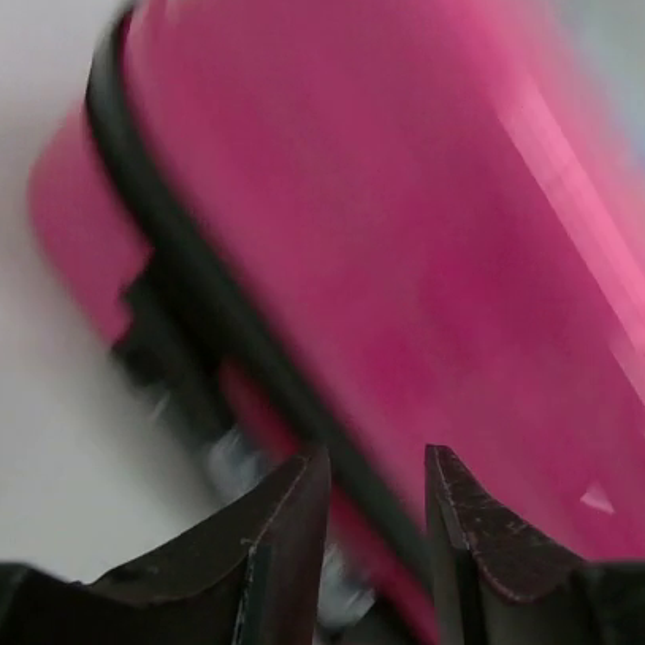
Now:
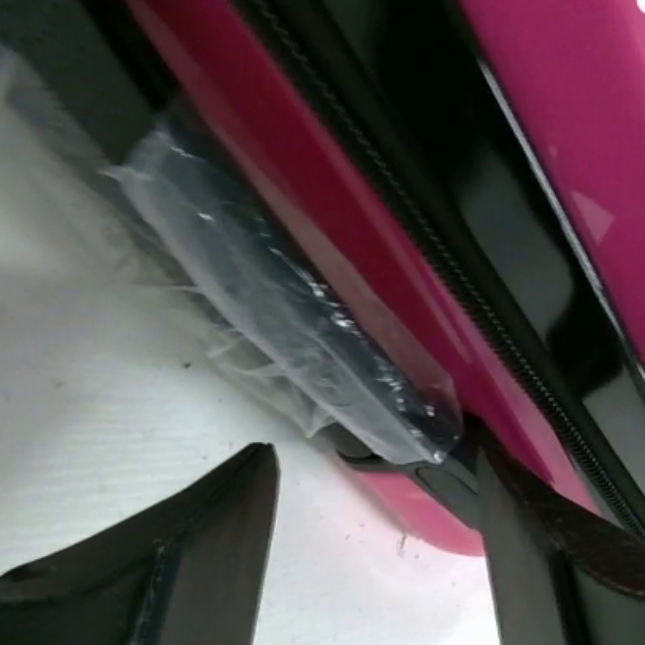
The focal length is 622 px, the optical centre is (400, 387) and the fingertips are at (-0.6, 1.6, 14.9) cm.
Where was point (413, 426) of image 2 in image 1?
[351, 593]
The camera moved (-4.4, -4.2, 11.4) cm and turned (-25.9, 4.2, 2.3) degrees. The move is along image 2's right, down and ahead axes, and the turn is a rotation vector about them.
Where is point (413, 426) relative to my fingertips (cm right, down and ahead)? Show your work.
Match in image 1: (351, 593)
Lens distortion: small
With the camera's turn undone = (351, 593) rotated by (25.9, -4.2, -2.3) degrees = (310, 307)
Disparity in y = 307 - 426 = -119 px
Pixels from centre = 307 - 387 = -80 px
Depth = (focal length · move down - pixels from centre · move ahead) / disparity = (622 · (-4.2) - (-80) · 11.4) / (-119) = (-2612.4 - (-912)) / (-119) = -1700.4 / (-119) = 14.3 cm
Right of the camera = (x - centre x) · depth / focal length = (413 - 400) · 14.3 / 622 = 0.3 cm
Down from the camera = (y - centre y) · depth / focal length = (426 - 387) · 14.3 / 622 = 0.9 cm
Offset = (right, down, depth) - fingertips = (0.3, 0.9, 14.3) - (-0.6, 1.6, 14.9) = (0.9, -0.7, -0.6) cm
Is that point where the fingertips would close? yes
